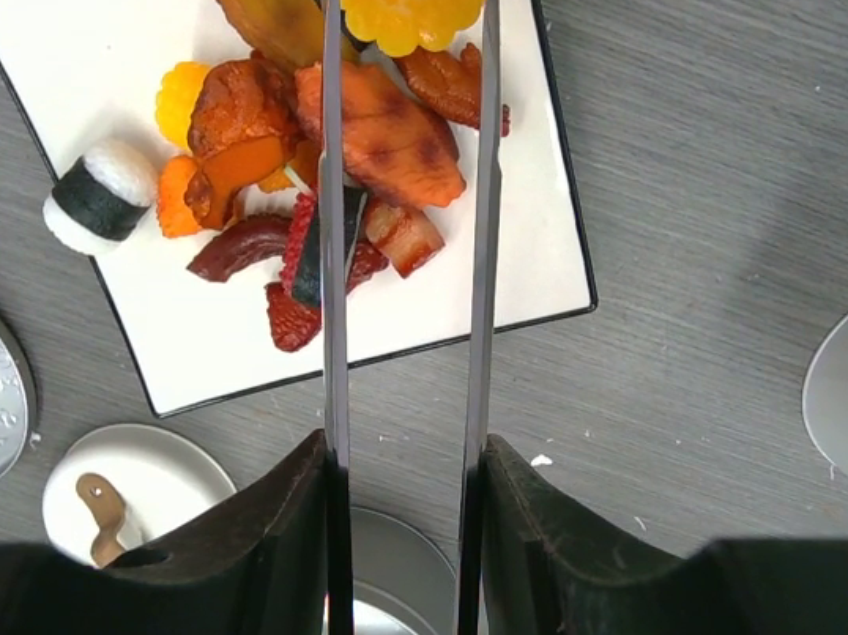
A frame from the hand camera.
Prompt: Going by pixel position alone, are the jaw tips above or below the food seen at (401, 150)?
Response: Below

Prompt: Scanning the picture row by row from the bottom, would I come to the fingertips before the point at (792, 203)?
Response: Yes

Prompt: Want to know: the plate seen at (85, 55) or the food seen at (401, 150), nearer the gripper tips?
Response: The food

